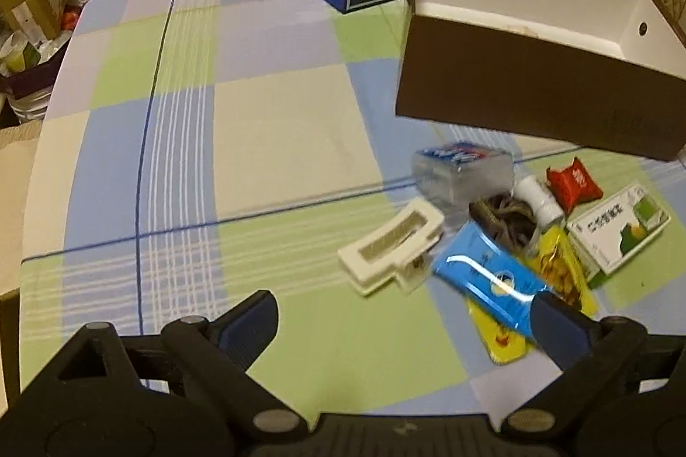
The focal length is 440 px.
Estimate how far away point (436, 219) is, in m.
0.338
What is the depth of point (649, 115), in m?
0.404
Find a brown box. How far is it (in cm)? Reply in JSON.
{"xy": [550, 101], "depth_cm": 40.2}
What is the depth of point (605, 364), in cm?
7.5
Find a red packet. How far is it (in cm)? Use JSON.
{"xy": [574, 184], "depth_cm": 38.4}
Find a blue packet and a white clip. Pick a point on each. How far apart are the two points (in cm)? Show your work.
Blue packet: at (489, 279), depth ≈ 31.5 cm
White clip: at (392, 244), depth ≈ 32.9 cm
Difference across the image ≈ 7.6 cm
Depth difference = 32.9 - 31.5 = 1.4 cm
Distance = sqrt(difference across the image^2 + depth difference^2) = sqrt(7.6^2 + 1.4^2) = 7.7 cm
